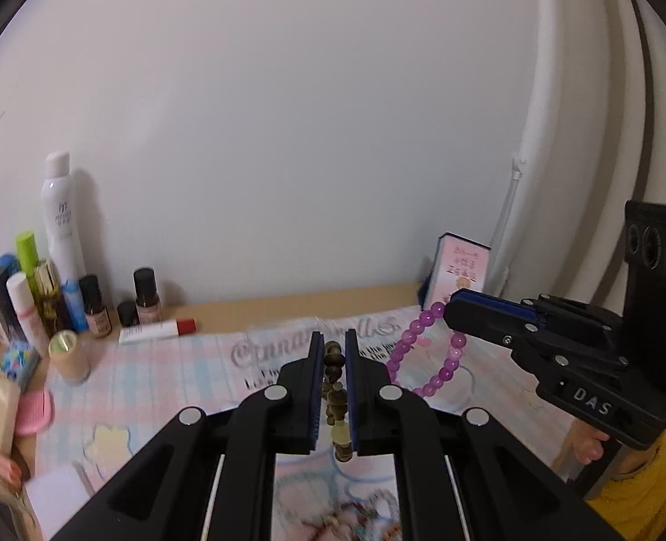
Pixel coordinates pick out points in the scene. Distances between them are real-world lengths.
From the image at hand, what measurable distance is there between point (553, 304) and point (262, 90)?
0.40 m

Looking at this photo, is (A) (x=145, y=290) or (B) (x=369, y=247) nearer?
(A) (x=145, y=290)

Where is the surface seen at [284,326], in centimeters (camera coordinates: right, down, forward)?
(-7.0, 8.1, 39.3)

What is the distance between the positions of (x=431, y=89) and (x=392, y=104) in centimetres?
10.6

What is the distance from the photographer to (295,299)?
472mm

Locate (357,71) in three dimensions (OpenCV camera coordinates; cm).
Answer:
(3.7, -31.2, 35.0)

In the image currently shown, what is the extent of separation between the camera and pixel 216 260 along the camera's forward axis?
39.7cm

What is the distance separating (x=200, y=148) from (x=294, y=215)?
0.593 feet

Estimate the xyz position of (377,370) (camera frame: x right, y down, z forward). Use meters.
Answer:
(0.016, 0.037, 0.098)

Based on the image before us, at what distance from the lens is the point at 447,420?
2.78 inches

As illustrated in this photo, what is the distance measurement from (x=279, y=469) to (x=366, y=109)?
1.621ft

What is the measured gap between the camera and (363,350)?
38.6cm

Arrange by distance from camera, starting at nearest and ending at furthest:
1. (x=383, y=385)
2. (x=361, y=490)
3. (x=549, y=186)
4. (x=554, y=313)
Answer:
1. (x=383, y=385)
2. (x=554, y=313)
3. (x=361, y=490)
4. (x=549, y=186)

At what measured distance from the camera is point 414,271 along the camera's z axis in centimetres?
62.8

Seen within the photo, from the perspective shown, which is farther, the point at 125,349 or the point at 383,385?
the point at 125,349

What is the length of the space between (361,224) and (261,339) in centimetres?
26.9

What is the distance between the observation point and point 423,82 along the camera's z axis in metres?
0.41

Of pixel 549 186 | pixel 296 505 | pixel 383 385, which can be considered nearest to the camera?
pixel 383 385

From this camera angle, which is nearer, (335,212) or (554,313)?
(554,313)

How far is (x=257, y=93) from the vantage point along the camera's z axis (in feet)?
1.00

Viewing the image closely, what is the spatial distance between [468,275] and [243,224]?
0.41 metres

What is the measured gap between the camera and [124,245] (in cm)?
30.9

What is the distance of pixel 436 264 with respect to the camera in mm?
499
